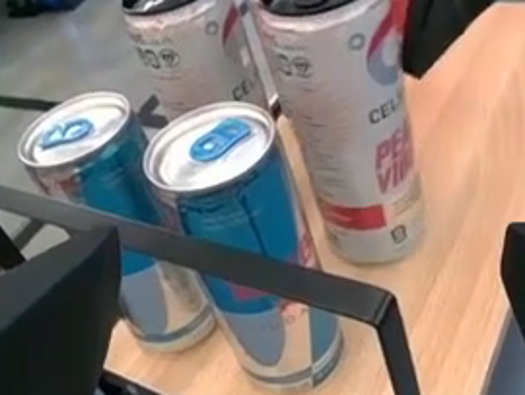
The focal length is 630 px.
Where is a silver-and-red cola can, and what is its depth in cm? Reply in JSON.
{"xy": [331, 32], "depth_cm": 26.0}
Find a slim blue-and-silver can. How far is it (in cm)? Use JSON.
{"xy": [80, 146], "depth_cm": 26.4}
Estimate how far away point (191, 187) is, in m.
0.22
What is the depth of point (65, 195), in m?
0.26
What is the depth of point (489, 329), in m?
0.29
